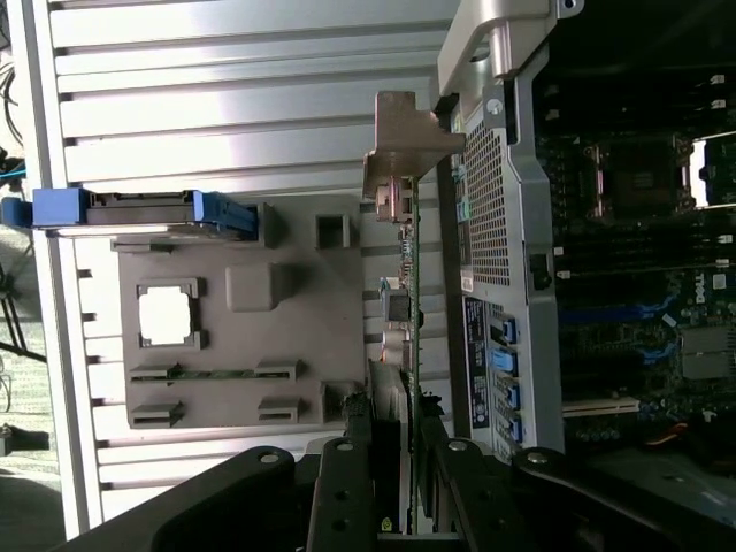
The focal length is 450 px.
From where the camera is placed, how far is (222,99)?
1.337ft

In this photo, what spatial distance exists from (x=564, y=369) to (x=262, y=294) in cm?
28.1

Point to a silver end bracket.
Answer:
(403,144)

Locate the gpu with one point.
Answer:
(409, 328)

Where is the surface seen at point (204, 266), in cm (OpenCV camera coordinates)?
(-14.7, -1.4, 40.7)

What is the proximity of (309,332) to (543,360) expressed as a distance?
0.221 m

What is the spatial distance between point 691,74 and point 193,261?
46.6cm

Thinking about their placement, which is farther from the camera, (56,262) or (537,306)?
(56,262)

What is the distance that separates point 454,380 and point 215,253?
9.56 inches

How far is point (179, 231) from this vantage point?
0.906 feet

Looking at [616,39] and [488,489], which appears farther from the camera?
[616,39]

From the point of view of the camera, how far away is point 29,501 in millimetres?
1286

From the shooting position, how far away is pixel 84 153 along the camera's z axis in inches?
16.14

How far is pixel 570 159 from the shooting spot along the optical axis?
0.392 metres

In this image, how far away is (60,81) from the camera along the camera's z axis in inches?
16.05

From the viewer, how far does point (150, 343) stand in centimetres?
39.5

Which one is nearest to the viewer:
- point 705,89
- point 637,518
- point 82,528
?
point 637,518

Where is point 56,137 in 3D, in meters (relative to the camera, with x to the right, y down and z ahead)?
(-0.282, -0.131, 0.408)

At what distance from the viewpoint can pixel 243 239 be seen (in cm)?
37.1
